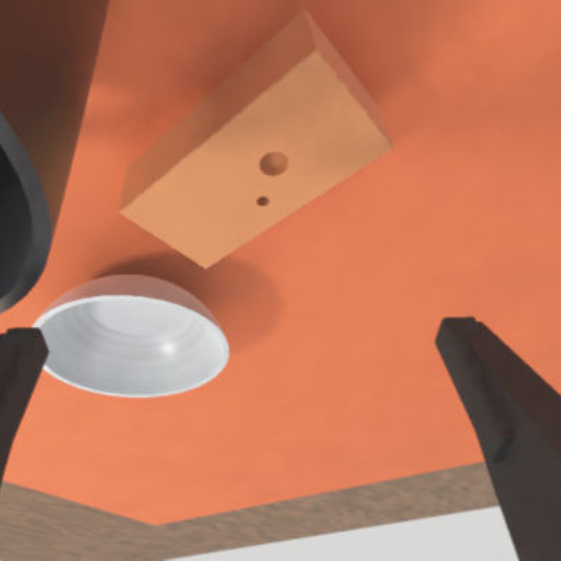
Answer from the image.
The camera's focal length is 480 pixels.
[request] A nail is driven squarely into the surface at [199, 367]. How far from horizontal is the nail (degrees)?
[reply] 24°.
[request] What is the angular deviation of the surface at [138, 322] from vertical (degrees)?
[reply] 90°.
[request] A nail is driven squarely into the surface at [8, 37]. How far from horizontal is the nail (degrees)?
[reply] 1°.
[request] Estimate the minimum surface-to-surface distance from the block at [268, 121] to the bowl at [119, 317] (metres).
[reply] 0.023 m.
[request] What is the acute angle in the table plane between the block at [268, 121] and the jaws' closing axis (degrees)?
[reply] 41°.
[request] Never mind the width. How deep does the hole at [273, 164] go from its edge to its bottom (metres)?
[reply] 0.005 m.
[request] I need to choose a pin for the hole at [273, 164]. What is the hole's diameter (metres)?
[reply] 0.011 m.
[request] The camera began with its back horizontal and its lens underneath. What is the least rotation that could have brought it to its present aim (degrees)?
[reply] 52°.
